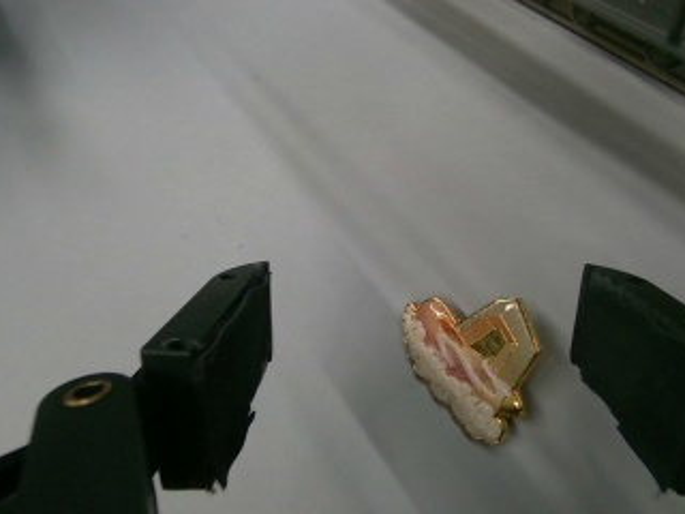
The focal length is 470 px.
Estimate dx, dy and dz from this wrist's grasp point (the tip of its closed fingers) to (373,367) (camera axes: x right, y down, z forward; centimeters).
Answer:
(-0.9, 2.2, 1.1)

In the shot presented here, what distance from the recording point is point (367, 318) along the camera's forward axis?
12.8 cm

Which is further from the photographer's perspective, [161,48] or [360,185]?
[161,48]

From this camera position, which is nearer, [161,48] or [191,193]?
[191,193]

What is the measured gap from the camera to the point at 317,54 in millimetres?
180

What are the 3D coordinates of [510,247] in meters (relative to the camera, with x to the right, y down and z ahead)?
(0.046, -0.003, 0.124)

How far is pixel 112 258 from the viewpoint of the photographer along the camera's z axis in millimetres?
167

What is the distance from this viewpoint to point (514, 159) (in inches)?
5.29

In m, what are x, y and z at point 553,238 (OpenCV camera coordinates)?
(0.057, -0.005, 0.121)

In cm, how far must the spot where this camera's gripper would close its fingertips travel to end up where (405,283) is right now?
1.8

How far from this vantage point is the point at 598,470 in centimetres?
9.6

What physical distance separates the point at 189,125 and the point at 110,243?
5.3cm

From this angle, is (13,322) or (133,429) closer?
(133,429)

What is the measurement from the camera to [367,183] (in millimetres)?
147

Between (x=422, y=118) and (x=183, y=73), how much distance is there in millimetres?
109

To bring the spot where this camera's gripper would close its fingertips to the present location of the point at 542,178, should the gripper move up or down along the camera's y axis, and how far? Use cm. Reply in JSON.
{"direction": "up", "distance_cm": 2.9}

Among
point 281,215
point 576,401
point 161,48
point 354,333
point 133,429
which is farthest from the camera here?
point 161,48

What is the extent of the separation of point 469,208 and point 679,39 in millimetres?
71

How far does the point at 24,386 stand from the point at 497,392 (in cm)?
14.6

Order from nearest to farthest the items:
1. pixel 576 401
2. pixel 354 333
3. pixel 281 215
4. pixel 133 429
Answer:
pixel 133 429
pixel 576 401
pixel 354 333
pixel 281 215

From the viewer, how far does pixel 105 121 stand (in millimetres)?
201

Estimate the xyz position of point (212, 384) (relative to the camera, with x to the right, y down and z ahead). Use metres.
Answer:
(-0.019, 0.019, 0.070)

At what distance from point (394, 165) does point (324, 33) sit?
0.242ft

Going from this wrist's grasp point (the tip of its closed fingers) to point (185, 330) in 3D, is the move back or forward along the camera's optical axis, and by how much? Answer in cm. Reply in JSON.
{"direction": "back", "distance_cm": 3.9}

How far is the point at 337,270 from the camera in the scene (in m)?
0.138

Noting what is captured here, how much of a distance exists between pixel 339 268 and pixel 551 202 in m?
0.063

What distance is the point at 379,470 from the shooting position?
11.1cm
